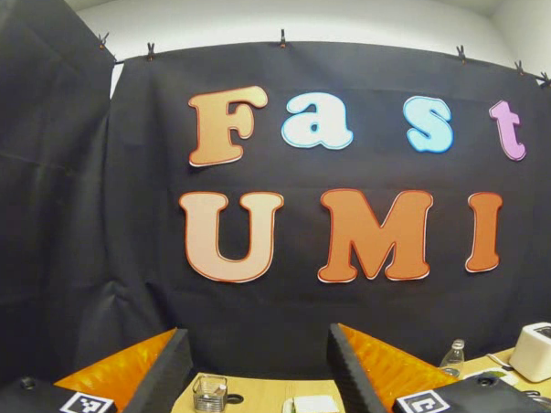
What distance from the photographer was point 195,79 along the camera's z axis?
0.959 m

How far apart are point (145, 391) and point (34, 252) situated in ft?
2.210

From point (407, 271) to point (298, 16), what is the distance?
1553mm

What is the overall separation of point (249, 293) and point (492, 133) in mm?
1106

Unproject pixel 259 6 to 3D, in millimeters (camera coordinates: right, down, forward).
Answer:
(-69, -1326, 1336)

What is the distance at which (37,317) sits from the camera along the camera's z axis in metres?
0.466

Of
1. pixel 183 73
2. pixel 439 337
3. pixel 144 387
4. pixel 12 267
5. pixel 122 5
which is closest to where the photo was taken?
pixel 144 387

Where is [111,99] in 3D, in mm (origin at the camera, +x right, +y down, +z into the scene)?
(-592, -447, 877)

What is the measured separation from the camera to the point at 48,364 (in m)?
0.450

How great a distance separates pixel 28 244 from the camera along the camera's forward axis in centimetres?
49.0

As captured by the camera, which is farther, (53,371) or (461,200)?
(461,200)

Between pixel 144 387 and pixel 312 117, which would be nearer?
pixel 144 387

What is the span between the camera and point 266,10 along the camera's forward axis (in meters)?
1.333

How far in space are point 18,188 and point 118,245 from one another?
1.378 ft

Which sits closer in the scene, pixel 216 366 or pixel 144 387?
pixel 144 387

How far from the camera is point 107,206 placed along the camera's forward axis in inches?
32.66

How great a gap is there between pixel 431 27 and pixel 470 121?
107.7 centimetres

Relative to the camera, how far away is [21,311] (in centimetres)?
42.3

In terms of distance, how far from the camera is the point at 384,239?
2.757ft

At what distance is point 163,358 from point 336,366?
80mm

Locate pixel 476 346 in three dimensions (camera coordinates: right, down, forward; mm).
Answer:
(764, 589, 777)

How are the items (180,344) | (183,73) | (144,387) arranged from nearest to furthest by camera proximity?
(144,387) < (180,344) < (183,73)

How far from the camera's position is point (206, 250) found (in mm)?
876
